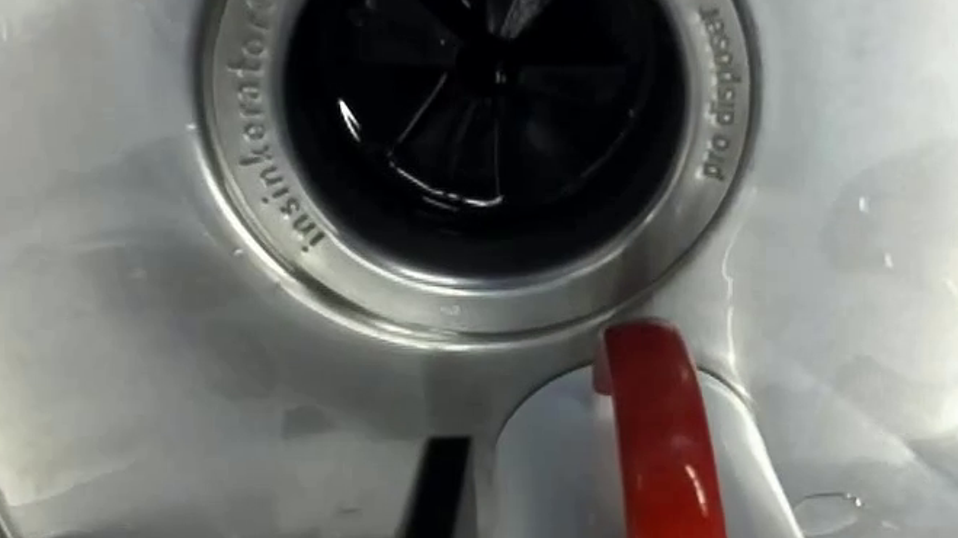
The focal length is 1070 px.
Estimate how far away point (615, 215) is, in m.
0.25
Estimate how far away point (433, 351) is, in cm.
26.4
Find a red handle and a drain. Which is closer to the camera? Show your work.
Red handle: pixel (675, 490), depth ≈ 17.6 cm
Drain: pixel (486, 82), depth ≈ 24.4 cm
Compare the depths: 17.6 < 24.4
Closer: red handle
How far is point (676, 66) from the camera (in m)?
0.23
